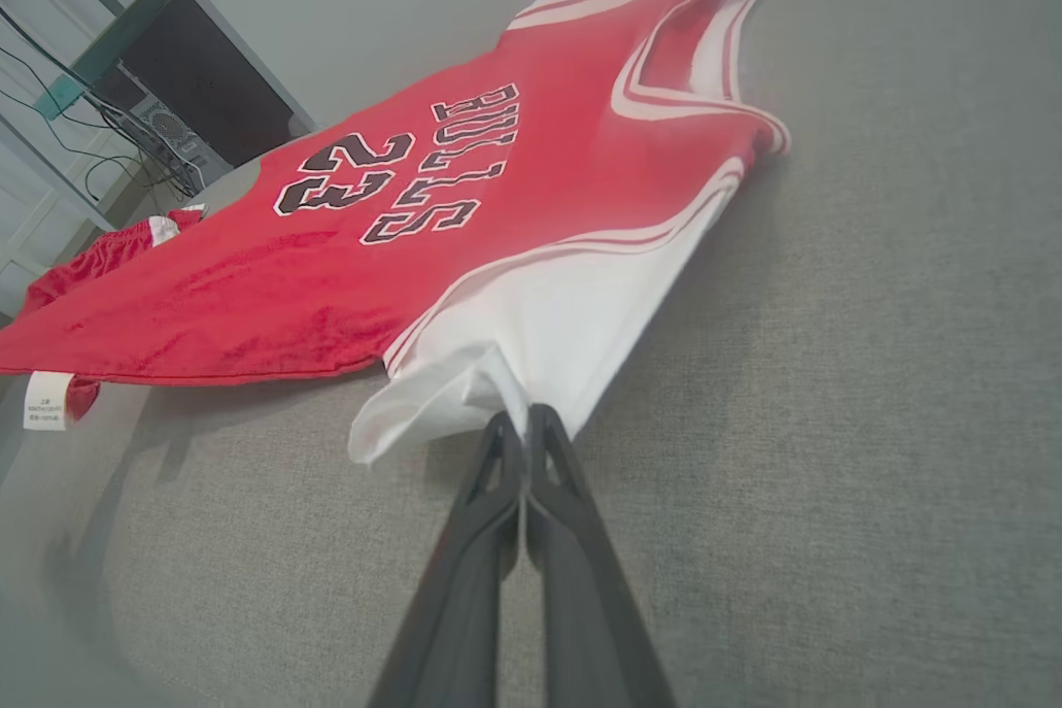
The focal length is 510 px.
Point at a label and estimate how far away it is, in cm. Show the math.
Location: (47, 386)
Endpoints: (45, 430), (50, 372)
Apparent span = sqrt((50 - 45)^2 + (430 - 372)^2) = 58 px
True span ≈ 3.0 cm
Distance from the camera = focal length * true span / apparent span = 510 * 3.0 / 58 = 26.4 cm
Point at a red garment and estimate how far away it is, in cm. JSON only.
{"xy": [555, 142], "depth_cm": 25.6}
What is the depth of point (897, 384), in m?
0.146
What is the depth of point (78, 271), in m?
0.435
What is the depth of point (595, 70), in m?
0.274
